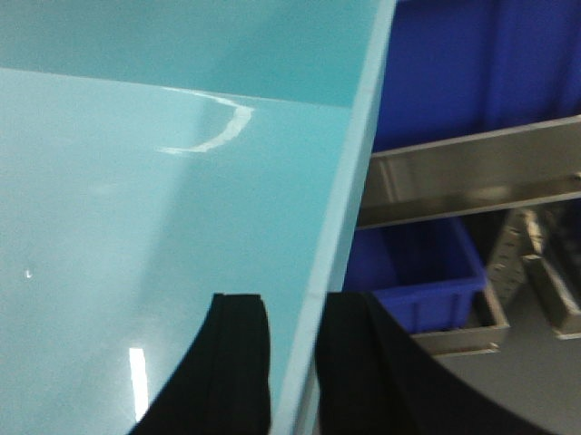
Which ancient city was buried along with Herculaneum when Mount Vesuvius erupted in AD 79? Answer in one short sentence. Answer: Pompeii was buried along with Herculaneum.
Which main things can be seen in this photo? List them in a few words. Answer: Container, gripper fingers, metal framework, panels behind
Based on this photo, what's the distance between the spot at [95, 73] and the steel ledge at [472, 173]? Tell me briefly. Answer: Best guess: 36.0 centimeters.
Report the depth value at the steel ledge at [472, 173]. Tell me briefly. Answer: Looks like 45.5 centimeters.
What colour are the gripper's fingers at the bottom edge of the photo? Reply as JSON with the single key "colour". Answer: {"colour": "black"}
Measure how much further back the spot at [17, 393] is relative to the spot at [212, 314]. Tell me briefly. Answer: Around 10.0 centimeters, I think.
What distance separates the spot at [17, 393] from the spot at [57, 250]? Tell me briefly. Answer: I'd say 6.4 centimeters.
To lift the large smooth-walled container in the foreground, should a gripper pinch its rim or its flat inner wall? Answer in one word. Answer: Rim
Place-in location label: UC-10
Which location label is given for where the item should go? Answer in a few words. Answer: Location UC-10
